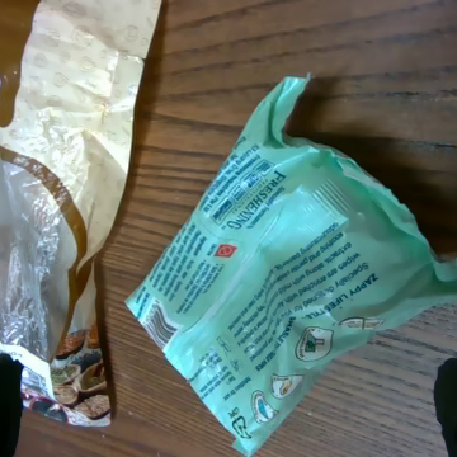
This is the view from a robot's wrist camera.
Q1. Compared with the jaws, is the bag near <15, 71> on the left or the right?
A1. I'd say left.

Q2. Does the teal tissue packet appear on the right-hand side relative to the gripper? Write 1 for yes and 0 for no.
A2. 1

Q3. If we only count the gripper's forward direction, how far is the teal tissue packet from the fingertips, in cm?
A3. 1.8cm forward.

